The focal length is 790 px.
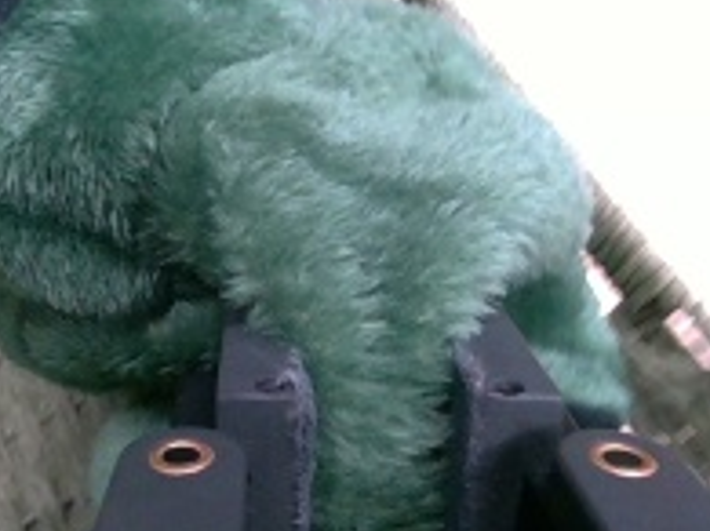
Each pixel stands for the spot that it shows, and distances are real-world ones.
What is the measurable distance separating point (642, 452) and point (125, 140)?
70mm

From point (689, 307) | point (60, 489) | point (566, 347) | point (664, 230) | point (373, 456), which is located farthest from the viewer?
point (664, 230)

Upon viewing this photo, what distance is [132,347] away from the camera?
0.114 metres

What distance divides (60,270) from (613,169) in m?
0.266

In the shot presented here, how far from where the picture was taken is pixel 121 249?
106 mm

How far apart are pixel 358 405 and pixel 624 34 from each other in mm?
326

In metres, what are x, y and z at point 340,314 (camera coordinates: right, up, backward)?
(-0.002, -0.006, -0.089)

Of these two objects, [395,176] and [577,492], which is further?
[395,176]

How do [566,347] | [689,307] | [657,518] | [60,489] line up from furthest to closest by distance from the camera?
[60,489] → [689,307] → [566,347] → [657,518]

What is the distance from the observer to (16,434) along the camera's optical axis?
0.225 metres

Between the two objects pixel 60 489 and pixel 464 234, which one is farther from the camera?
pixel 60 489

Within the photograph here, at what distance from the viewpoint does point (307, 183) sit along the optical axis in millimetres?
94

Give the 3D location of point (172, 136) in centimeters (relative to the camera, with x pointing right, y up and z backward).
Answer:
(-2.3, 1.6, -10.0)

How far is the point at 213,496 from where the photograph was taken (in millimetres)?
65

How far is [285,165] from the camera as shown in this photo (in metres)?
0.094

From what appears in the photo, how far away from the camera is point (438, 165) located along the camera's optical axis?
96 mm

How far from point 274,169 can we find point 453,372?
3.2 cm

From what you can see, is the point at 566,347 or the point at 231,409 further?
the point at 566,347

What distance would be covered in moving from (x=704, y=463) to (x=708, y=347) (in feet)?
0.094

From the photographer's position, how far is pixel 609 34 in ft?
1.196

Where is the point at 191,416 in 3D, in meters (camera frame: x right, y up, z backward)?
(-0.018, -0.017, -0.086)

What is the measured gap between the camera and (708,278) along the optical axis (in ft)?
1.032

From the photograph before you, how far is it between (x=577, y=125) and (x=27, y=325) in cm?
26.5
